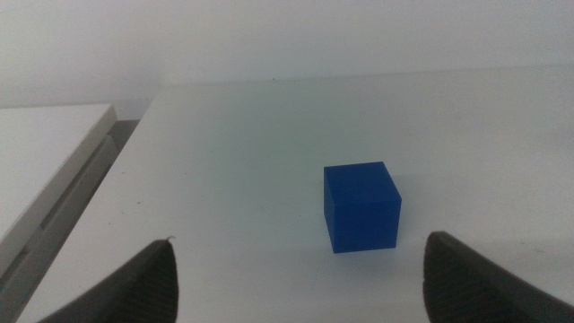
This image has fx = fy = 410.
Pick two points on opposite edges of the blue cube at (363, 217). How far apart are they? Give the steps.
True span ≈ 6.8 cm
Opposite edges: (358, 163), (366, 250)
Span in the image = √((366 − 358)² + (250 − 163)²) = 87 px
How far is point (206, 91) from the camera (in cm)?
59.6
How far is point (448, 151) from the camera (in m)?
0.430
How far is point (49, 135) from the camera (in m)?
0.503
